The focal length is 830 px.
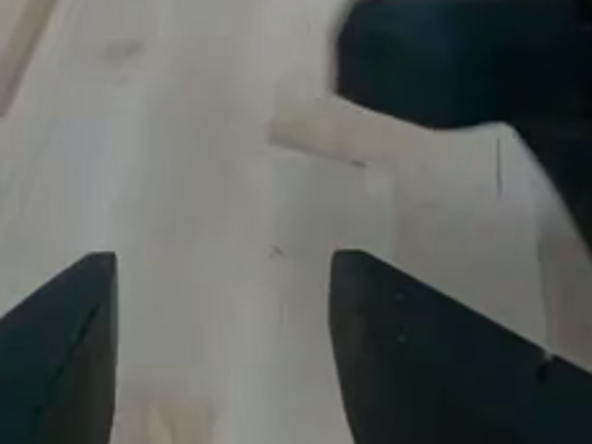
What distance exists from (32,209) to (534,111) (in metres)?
0.145

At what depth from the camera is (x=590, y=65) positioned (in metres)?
0.201

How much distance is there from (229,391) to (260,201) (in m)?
0.065

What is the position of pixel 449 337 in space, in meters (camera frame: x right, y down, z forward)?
(0.014, 0.011, 0.084)

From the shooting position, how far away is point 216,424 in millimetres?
223

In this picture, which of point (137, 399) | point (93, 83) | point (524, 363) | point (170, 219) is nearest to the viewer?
point (524, 363)

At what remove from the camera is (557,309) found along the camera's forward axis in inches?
10.45

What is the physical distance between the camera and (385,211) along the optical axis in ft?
0.900

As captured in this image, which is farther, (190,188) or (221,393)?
(190,188)

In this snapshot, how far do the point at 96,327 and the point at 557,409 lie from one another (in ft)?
0.137

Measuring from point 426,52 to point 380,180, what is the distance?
9.9 cm

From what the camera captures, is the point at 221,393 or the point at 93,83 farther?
the point at 93,83

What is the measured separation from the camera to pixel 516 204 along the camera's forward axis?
287 millimetres

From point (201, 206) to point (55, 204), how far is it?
0.046 m

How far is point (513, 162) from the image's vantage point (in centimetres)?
29.8

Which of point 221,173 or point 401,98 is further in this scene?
point 221,173

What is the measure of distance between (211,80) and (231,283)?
0.083m

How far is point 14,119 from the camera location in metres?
0.267

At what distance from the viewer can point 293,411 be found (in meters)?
0.229

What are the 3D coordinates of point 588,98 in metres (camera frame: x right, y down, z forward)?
(0.066, -0.029, 0.202)

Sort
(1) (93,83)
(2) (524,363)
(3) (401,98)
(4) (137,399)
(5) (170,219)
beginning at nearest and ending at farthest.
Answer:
(2) (524,363) < (3) (401,98) < (4) (137,399) < (5) (170,219) < (1) (93,83)

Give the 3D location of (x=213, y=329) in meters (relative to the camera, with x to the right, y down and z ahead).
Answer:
(-0.024, 0.030, 0.238)

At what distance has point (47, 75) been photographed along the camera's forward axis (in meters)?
0.281
